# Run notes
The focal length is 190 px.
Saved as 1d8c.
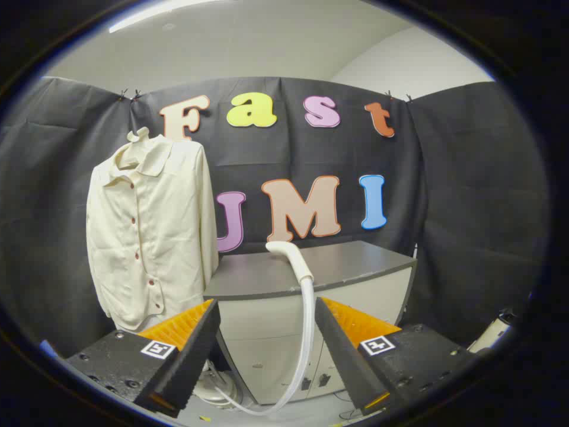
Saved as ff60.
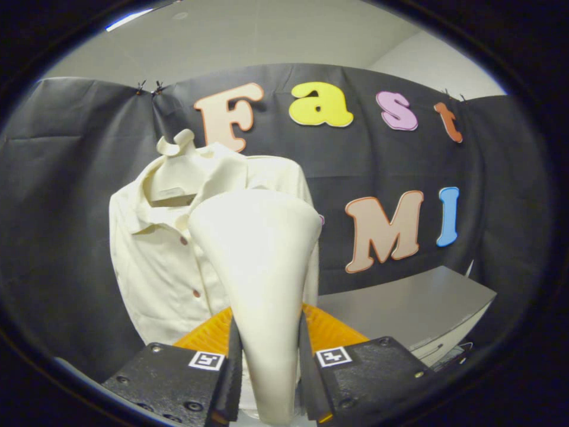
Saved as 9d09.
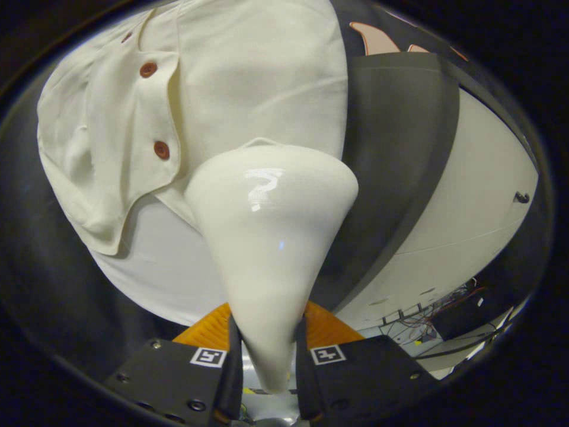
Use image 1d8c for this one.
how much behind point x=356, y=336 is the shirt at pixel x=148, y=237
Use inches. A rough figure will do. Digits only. 12
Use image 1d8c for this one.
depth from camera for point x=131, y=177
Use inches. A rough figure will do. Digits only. 15
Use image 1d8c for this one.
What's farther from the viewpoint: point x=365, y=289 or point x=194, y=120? point x=194, y=120
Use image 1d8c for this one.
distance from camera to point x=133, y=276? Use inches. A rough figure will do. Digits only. 15
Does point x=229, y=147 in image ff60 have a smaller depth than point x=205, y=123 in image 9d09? Nope
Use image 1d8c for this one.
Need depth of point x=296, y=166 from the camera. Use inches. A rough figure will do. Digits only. 32
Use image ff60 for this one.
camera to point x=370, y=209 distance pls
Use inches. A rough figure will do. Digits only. 24
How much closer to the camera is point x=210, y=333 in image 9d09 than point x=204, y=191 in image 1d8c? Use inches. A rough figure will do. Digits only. 14
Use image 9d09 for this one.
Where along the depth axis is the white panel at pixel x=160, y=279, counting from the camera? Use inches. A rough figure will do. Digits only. 7
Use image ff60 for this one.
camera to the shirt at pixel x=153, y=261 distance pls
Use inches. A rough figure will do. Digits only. 10
